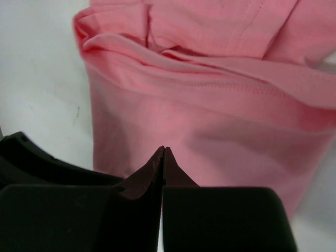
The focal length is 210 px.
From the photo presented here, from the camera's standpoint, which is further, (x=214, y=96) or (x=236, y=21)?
(x=214, y=96)

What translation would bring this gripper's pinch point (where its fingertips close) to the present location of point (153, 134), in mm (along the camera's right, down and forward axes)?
(-13, -9, 60)

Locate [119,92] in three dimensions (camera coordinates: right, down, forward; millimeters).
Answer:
(-54, -32, 208)

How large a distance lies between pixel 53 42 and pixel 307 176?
31.2cm

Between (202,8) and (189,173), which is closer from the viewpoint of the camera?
(202,8)

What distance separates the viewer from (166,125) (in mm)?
196

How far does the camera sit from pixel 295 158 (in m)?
0.14

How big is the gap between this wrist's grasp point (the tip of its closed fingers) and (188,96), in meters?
0.05

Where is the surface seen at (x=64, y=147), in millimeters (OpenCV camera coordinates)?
(-185, 40, 350)

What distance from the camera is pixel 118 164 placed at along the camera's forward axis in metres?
0.26

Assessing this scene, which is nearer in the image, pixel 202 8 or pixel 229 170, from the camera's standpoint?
pixel 202 8

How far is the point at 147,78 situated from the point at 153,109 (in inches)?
1.25

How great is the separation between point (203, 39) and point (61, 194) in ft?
0.46

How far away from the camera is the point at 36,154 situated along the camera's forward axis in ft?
0.65

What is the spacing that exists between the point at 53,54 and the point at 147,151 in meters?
0.19

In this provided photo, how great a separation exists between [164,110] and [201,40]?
2.78 inches

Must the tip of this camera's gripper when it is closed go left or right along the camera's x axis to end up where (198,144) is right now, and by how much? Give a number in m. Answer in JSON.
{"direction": "right", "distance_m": 0.029}

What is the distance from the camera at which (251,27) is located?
0.427 feet

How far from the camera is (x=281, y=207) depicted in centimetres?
3.3

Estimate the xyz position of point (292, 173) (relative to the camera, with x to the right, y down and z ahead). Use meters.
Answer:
(0.088, 0.036, 0.150)

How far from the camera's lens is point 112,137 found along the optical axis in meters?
0.25

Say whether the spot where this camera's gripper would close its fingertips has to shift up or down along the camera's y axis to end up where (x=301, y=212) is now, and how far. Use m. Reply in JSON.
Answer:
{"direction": "down", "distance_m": 0.050}

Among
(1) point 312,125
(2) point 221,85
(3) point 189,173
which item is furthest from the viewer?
(3) point 189,173

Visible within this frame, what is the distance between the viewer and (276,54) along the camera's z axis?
13.1cm

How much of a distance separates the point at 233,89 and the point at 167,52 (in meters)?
0.06

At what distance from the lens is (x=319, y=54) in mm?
119

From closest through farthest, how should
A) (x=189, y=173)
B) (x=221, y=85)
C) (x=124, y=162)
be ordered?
(x=221, y=85), (x=189, y=173), (x=124, y=162)
